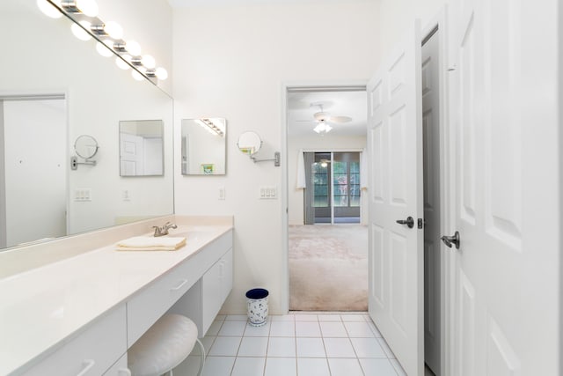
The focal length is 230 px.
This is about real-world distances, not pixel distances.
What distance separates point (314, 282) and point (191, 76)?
7.88 feet

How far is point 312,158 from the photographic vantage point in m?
6.25

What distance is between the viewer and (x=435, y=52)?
4.10 ft

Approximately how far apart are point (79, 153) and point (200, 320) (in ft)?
3.61

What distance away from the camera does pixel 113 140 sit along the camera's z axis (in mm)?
1425

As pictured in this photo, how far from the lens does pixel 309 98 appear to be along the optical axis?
11.1ft

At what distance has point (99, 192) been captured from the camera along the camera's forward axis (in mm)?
1313

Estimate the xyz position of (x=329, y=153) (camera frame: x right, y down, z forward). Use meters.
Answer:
(1.30, -0.93, 6.25)

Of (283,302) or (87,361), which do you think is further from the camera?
(283,302)

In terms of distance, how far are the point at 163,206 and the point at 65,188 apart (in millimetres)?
788

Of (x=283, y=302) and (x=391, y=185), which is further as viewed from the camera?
(x=283, y=302)

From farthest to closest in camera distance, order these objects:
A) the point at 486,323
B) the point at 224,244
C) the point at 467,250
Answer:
the point at 224,244
the point at 467,250
the point at 486,323

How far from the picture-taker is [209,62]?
1989mm

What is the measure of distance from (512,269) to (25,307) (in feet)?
4.23

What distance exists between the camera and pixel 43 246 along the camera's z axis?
1000 millimetres

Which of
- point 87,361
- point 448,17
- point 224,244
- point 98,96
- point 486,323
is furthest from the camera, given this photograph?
point 224,244

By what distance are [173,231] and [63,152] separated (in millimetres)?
869

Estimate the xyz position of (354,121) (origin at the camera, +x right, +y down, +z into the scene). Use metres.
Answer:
(1.48, -1.36, 4.69)

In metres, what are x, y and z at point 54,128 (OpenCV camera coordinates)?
(-1.05, -0.28, 1.06)

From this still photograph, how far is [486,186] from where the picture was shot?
27.7 inches

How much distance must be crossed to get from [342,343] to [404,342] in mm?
459

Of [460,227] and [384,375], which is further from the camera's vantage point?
[384,375]

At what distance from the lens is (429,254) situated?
1.34m
